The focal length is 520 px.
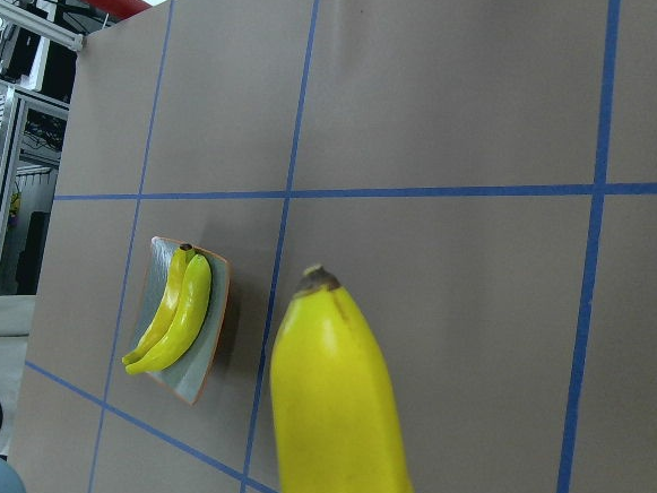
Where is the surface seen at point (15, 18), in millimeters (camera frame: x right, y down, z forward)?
(-702, -511, 1156)

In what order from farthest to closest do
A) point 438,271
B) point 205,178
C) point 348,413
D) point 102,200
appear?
point 102,200
point 205,178
point 438,271
point 348,413

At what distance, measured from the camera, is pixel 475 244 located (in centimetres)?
55.2

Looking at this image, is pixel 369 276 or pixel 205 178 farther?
pixel 205 178

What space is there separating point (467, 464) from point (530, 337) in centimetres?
14.3

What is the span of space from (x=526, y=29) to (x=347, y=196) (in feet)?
0.891

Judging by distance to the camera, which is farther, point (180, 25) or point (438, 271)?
point (180, 25)

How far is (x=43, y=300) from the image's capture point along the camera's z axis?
121.5 centimetres

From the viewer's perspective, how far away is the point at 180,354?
0.757 m

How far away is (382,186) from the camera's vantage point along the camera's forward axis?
2.102 ft

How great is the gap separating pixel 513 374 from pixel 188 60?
787 mm

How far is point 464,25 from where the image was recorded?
60.1cm

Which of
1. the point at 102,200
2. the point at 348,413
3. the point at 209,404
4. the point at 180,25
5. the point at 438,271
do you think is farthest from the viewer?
the point at 102,200

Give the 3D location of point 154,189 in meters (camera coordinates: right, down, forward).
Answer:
(-0.327, -0.107, 0.973)

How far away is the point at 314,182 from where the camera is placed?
2.339ft

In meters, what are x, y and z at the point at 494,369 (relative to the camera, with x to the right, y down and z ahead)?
(0.165, 0.122, 0.519)

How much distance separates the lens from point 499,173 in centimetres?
54.8

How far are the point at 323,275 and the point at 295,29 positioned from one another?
70.7 centimetres

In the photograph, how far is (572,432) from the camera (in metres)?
0.467

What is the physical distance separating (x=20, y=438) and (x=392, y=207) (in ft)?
3.555

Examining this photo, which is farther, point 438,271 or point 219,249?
point 219,249

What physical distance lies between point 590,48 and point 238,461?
2.157ft

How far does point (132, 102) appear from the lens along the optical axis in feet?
3.534
